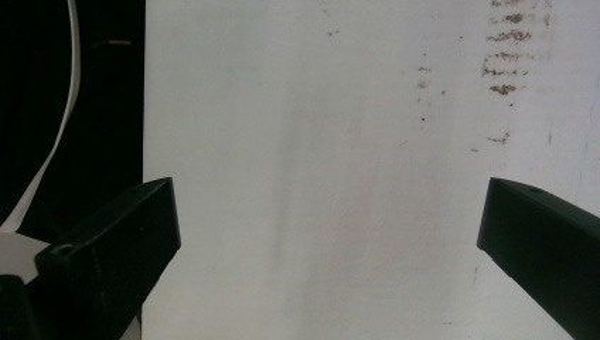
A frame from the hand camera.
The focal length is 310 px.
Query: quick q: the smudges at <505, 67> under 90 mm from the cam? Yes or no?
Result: No
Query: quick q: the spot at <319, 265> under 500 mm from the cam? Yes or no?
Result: Yes
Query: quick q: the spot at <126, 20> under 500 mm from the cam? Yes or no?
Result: Yes
